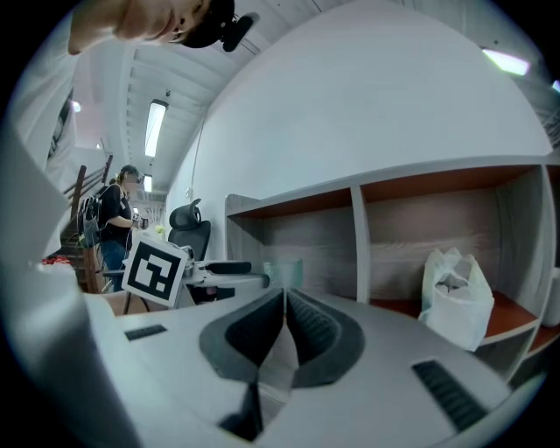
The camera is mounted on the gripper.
[INFO] estimated depth of the spot at <374, 205> (inches): 9.2
[INFO] estimated depth of the spot at <387, 227> (inches): 8.6
[INFO] estimated depth of the spot at <262, 122> (inches): 19.1
